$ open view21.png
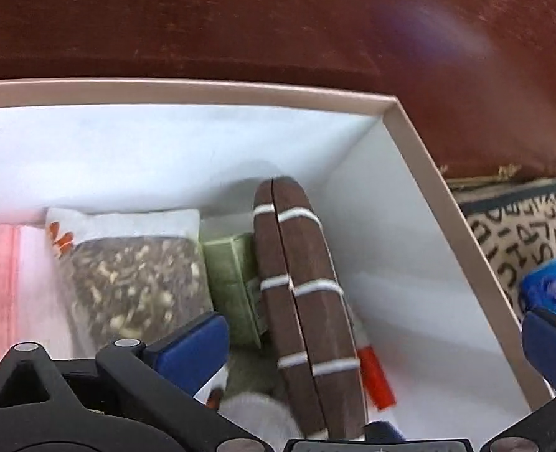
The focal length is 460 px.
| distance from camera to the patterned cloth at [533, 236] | 42.5 cm |
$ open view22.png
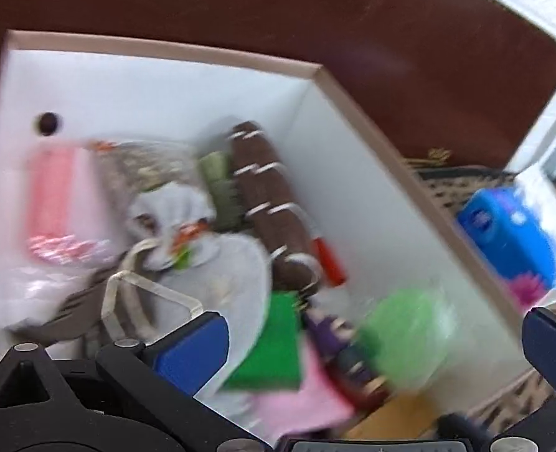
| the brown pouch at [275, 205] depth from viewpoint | 31.9 cm |
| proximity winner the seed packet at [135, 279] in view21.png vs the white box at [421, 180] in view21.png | The seed packet |
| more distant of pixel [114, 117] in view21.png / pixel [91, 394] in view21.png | Pixel [114, 117] in view21.png |
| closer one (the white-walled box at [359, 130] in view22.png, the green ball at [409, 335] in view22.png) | The green ball |
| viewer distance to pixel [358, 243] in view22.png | 35.5 cm |
